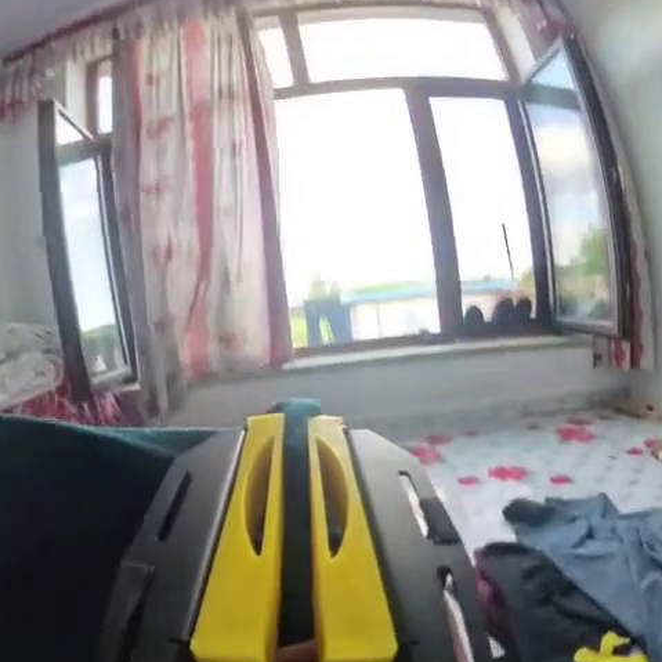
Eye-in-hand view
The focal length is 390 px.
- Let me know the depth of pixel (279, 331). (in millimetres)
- 2173 mm or so.
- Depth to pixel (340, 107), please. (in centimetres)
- I'd say 237.0 cm.
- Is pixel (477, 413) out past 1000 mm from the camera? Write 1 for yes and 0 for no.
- 1
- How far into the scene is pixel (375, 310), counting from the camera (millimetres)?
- 2356 mm.
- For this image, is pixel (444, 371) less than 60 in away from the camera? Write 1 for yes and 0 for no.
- 0
